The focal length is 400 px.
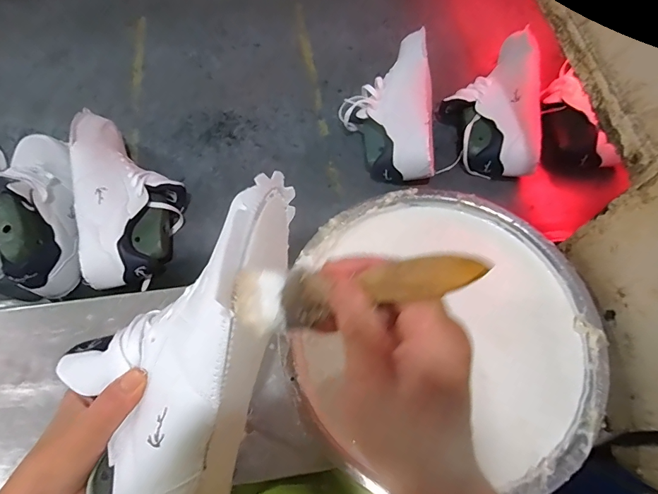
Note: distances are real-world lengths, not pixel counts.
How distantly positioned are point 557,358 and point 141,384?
388mm

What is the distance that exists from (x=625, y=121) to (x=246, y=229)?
1.230 feet

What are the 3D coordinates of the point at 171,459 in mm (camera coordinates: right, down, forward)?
(-101, 136, 256)

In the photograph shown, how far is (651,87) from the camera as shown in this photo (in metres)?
0.36

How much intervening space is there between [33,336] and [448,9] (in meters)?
0.89

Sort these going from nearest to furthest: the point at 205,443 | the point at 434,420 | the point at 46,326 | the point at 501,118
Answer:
1. the point at 434,420
2. the point at 205,443
3. the point at 46,326
4. the point at 501,118

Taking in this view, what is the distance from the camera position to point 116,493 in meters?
0.27

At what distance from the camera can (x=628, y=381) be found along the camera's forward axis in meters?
0.42

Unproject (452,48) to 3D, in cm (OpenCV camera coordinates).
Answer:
(22.9, -36.8, 74.0)

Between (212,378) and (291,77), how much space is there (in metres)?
0.62

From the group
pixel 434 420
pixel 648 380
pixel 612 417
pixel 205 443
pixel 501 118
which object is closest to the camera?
pixel 434 420

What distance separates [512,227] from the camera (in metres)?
0.47

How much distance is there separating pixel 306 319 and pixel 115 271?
1.306 ft

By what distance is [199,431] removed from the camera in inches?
10.05

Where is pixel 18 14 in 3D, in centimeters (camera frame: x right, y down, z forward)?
(-62.5, -46.8, 80.4)

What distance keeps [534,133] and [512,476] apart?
0.45 m

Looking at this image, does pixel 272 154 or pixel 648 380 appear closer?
pixel 648 380

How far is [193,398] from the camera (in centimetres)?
25.6

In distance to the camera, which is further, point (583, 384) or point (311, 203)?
point (311, 203)

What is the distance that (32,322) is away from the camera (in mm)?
516

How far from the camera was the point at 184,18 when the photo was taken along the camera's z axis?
815 mm

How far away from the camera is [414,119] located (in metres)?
0.59

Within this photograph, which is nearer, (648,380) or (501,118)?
(648,380)
